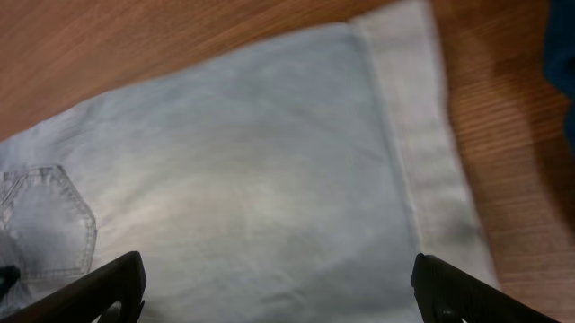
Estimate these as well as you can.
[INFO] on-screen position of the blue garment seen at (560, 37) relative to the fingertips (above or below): Above.
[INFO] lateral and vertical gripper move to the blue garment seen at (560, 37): 130 mm to the right, 67 mm up.
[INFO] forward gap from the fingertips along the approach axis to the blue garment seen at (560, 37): 79 mm.
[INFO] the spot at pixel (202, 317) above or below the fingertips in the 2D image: Below.
